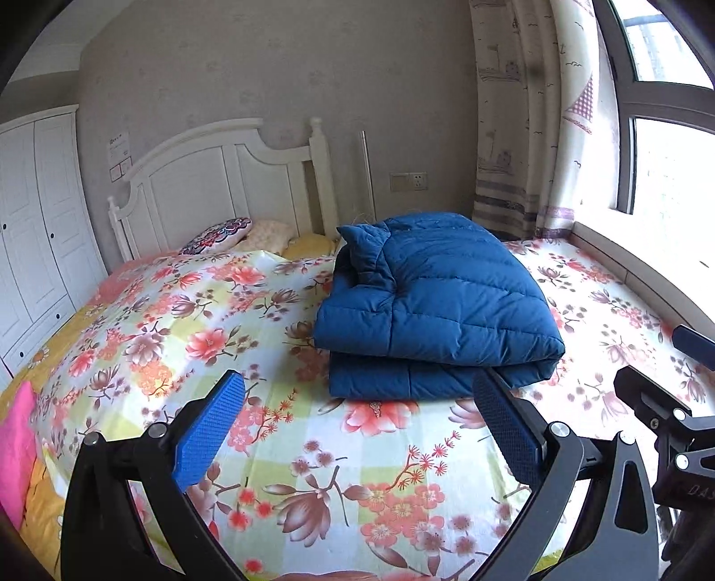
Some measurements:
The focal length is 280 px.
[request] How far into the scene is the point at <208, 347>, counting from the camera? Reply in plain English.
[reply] The camera is separated from the point at <208, 347> by 39.3 cm.
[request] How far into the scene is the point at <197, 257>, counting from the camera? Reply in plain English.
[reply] The camera is separated from the point at <197, 257> by 61.9 cm.
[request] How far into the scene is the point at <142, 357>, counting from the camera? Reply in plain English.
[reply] The camera is separated from the point at <142, 357> by 32.3 cm.
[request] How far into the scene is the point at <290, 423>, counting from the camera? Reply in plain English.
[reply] The camera is separated from the point at <290, 423> by 26.5 cm.
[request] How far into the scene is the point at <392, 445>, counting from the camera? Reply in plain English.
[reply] The camera is separated from the point at <392, 445> by 23.2 cm.
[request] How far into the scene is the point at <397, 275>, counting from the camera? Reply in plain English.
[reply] The camera is separated from the point at <397, 275> by 29.2 cm.
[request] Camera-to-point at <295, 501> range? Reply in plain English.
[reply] The z-distance from the camera to the point at <295, 501> is 18.8 cm.
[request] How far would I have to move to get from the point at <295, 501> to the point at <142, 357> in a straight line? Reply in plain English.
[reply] The real-world distance between the point at <295, 501> and the point at <142, 357> is approximately 32.1 cm.
